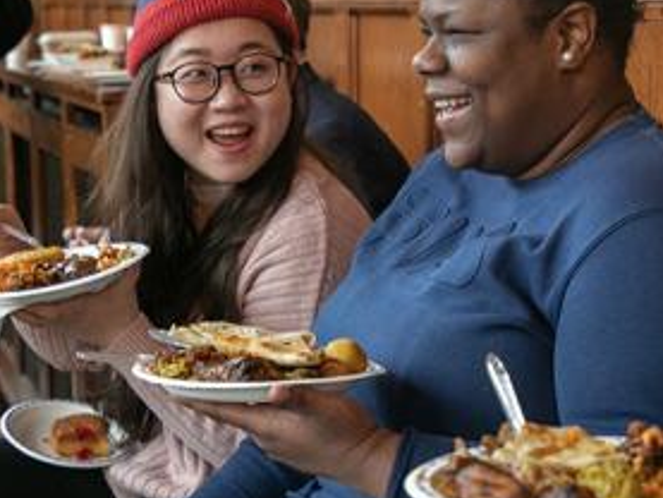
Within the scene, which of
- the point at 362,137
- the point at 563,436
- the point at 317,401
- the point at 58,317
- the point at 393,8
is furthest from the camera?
the point at 393,8

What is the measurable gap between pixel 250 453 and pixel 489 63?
587 mm

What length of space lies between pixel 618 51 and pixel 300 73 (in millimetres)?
734

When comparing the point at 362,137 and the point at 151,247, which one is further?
the point at 362,137

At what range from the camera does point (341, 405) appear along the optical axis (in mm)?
1405

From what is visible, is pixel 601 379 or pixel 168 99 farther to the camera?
pixel 168 99

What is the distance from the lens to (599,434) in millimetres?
1304

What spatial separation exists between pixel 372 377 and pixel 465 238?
20cm

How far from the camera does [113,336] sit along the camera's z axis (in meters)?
1.89

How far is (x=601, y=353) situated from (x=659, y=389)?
58mm

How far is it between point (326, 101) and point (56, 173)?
244 cm

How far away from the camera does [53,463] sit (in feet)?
6.45

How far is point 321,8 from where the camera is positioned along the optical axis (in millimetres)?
3873

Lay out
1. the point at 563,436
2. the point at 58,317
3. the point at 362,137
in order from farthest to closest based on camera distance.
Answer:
the point at 362,137 > the point at 58,317 > the point at 563,436

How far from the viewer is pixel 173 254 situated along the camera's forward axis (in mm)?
2100

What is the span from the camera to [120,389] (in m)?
2.02

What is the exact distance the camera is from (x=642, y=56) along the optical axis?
2420 millimetres

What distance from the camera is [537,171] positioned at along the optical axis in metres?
1.56

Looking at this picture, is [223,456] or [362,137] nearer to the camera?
[223,456]

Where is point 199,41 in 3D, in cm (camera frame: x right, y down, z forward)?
(-18, -28, 202)

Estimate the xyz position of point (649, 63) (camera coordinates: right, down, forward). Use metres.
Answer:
(0.51, -0.30, 2.40)

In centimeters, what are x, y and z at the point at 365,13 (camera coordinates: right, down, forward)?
(8, -58, 364)

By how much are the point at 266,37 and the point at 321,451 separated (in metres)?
0.81
